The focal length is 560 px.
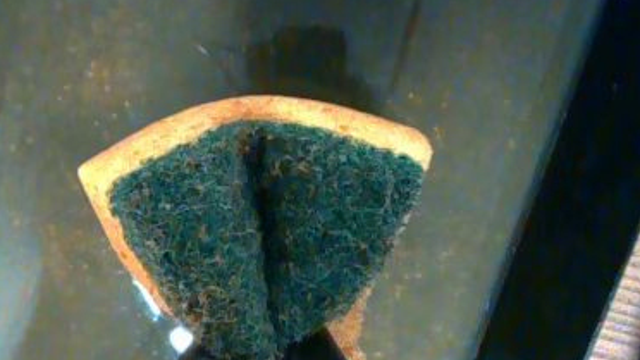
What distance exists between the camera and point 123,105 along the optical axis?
0.160 m

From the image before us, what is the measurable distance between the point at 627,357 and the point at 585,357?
0.058m

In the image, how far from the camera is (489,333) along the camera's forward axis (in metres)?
0.179

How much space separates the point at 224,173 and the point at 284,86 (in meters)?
0.086

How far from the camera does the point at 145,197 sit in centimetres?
7.9

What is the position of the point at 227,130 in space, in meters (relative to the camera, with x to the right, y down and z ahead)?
(-0.014, -0.008, 0.083)

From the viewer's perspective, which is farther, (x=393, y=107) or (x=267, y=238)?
(x=393, y=107)

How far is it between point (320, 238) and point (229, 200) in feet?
0.047

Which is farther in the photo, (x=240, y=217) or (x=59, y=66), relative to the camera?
(x=59, y=66)

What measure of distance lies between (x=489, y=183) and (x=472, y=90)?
1.11 inches

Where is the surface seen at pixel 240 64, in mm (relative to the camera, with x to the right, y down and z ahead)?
(-24, -34, 160)

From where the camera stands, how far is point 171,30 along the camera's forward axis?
0.157 m

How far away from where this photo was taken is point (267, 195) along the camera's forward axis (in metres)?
0.082

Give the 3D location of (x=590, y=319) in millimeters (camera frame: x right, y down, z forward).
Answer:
(64, 33, 142)

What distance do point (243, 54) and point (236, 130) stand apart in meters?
0.082

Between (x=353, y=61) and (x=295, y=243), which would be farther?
(x=353, y=61)

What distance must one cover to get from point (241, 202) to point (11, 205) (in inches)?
4.71

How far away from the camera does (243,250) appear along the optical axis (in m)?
0.078

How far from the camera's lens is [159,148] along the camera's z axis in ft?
0.267

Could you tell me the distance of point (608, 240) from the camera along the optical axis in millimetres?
143

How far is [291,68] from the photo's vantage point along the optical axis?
0.161m
